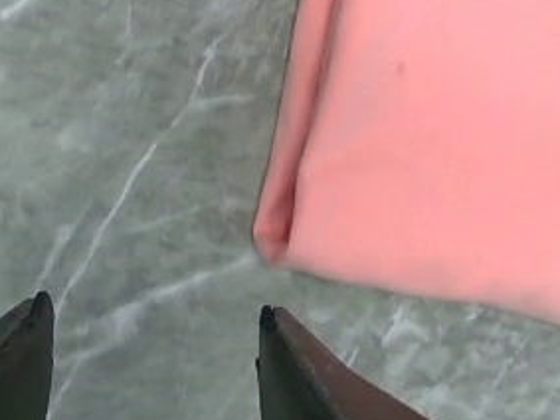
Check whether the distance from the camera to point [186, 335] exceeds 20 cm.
Yep
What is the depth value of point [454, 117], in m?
It's roughly 0.345 m from the lens.
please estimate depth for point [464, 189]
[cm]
I'd estimate 34.9 cm.
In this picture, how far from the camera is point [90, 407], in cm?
31.6 cm or so.
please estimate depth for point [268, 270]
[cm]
The camera is 34.7 cm from point [268, 270].
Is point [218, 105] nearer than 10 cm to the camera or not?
Nope
